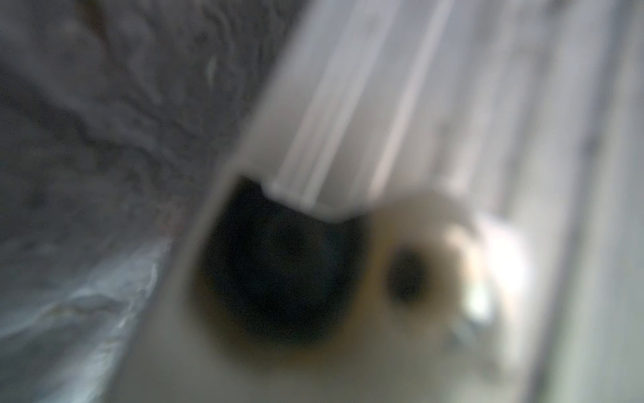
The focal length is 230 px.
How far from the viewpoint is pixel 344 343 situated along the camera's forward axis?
0.11m

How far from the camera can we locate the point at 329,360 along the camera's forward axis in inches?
2.82

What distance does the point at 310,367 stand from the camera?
0.339 ft

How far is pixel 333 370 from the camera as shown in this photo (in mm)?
68
